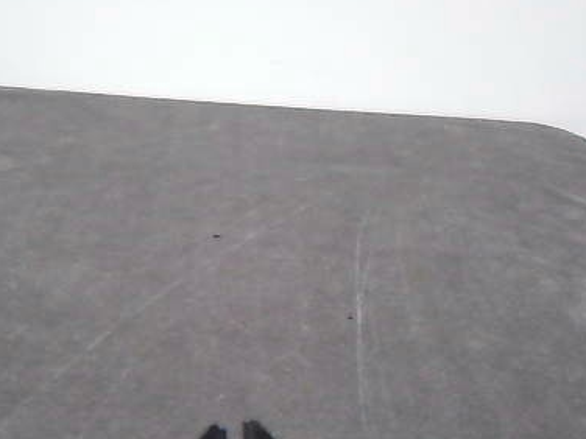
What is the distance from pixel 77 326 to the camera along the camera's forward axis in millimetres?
350

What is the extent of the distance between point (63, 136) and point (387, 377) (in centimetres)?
36.7

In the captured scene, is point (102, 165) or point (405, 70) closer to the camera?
point (102, 165)

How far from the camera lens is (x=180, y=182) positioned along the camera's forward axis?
529mm

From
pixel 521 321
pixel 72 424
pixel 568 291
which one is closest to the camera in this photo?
pixel 72 424

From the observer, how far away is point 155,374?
1.063ft

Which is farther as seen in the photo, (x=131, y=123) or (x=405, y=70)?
(x=405, y=70)

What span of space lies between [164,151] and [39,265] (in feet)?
0.68

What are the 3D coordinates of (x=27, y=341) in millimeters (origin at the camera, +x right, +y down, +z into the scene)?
(-130, 60, 332)

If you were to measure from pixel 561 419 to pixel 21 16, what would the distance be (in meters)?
0.57

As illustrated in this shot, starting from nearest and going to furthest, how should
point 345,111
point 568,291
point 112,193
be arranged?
point 568,291, point 112,193, point 345,111

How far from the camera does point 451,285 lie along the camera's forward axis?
0.44m

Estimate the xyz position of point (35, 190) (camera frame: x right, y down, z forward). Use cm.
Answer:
(-18.0, -2.1, 48.4)

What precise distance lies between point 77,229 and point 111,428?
7.27 inches

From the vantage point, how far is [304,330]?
1.227 ft

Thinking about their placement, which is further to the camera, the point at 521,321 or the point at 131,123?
the point at 131,123

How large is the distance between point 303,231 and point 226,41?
282 millimetres

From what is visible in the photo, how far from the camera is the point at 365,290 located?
42.2 centimetres

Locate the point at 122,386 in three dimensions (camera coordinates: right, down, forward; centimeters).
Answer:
(-7.8, 7.7, 31.4)

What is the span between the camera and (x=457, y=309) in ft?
1.36

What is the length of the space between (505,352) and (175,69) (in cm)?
44.2

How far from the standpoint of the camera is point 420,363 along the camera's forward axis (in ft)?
1.19

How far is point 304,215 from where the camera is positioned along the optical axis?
505 millimetres
